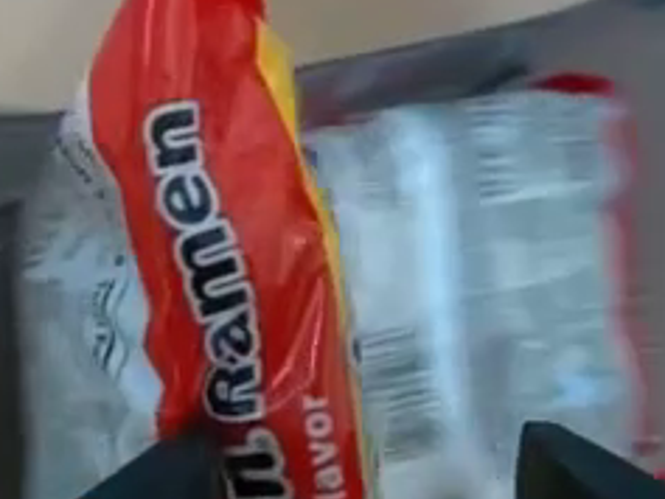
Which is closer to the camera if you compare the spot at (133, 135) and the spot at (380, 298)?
The spot at (133, 135)
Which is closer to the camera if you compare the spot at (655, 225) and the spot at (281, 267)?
The spot at (281, 267)
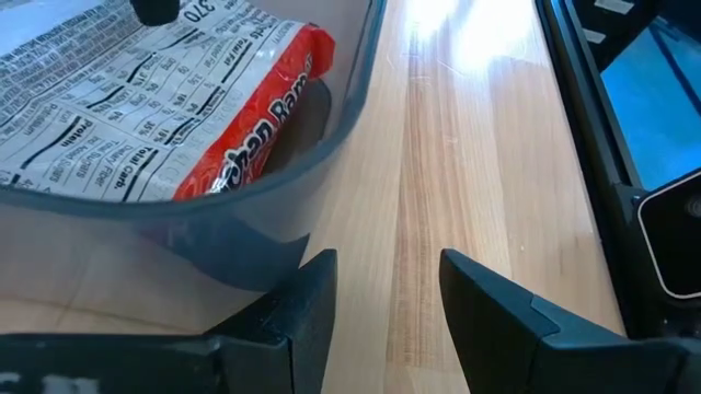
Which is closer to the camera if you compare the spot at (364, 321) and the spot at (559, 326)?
The spot at (559, 326)
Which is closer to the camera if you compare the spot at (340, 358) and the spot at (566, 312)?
The spot at (566, 312)
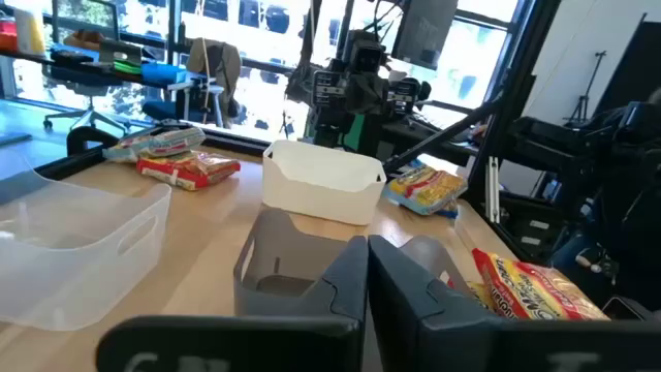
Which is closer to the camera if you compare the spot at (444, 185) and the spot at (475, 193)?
The spot at (444, 185)
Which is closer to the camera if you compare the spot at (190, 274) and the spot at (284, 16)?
The spot at (190, 274)
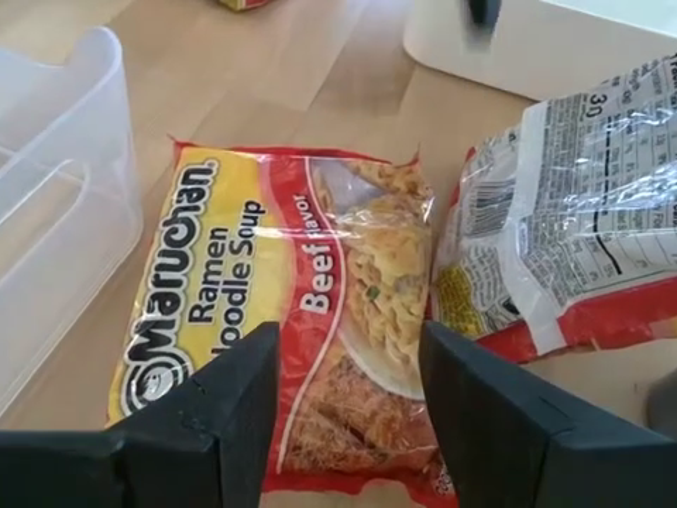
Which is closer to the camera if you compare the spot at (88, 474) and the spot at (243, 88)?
The spot at (88, 474)
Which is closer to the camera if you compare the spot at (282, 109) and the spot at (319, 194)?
The spot at (319, 194)
